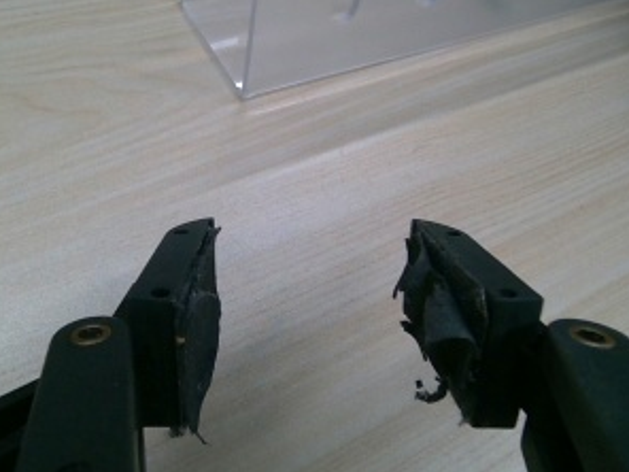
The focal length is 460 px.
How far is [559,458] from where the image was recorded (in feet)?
0.219

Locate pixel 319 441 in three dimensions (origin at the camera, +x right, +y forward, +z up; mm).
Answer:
(1, 125, -56)

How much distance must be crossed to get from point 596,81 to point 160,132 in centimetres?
21.3

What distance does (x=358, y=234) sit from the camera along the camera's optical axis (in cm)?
16.2

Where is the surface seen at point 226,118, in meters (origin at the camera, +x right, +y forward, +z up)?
(-0.034, 0.176, 0.046)

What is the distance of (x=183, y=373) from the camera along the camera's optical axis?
0.235 feet

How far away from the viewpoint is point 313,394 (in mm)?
131

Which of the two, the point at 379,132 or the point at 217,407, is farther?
the point at 379,132

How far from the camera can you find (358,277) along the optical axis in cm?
15.3

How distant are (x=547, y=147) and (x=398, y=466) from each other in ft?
0.493

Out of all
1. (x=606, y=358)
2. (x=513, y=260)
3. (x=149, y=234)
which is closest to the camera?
(x=606, y=358)

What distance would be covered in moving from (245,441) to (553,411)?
0.259ft

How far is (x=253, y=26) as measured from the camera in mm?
151

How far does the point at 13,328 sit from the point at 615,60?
297 mm

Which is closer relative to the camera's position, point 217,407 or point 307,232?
point 217,407

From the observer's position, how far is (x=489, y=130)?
0.672ft

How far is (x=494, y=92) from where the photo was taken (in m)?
0.219

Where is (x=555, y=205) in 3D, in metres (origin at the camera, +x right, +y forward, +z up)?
(0.095, 0.191, 0.012)

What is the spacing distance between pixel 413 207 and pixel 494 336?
102mm

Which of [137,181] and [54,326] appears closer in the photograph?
[54,326]

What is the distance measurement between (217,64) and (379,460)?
0.158 metres

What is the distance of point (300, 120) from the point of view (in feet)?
0.603

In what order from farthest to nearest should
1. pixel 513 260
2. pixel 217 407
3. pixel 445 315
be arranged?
pixel 513 260, pixel 217 407, pixel 445 315
